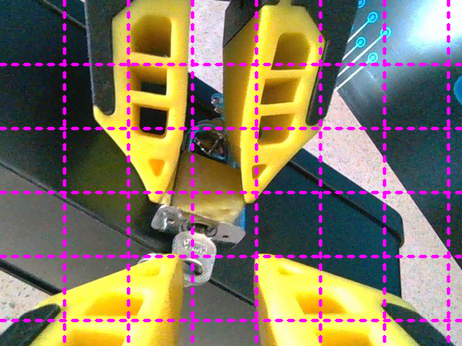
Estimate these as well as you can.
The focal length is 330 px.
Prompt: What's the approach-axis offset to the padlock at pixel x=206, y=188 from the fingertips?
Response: approx. 1.0 in

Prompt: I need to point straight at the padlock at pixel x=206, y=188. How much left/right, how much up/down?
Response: 0.2 in to the left, then 0.5 in up

